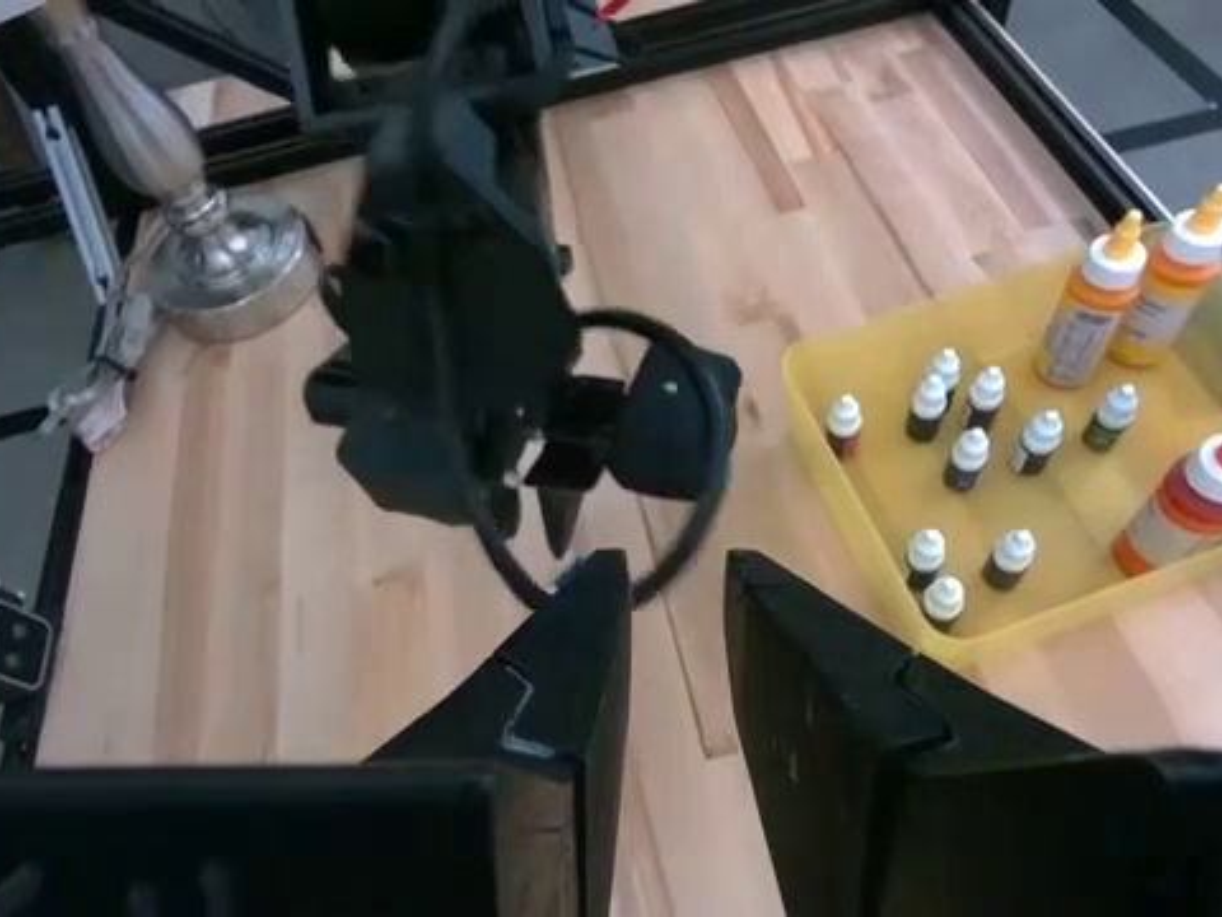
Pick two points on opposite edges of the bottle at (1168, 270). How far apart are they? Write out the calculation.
Actual size: about 3.7 cm
Endpoints: (1148, 258), (1204, 294)
Size in pixels = sqrt((1204 - 1148)^2 + (294 - 258)^2) = 67 px
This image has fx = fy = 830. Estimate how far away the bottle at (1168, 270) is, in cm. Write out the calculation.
Distance = focal length * actual size / size in pixels = 830 * 3.7 / 67 = 45.8 cm
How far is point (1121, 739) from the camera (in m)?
0.39
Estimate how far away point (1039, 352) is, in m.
0.50
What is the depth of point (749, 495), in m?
0.49
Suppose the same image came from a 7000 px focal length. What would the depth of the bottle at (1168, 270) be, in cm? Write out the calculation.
Distance = focal length * actual size / size in pixels = 7000 * 3.7 / 67 = 386.6 cm
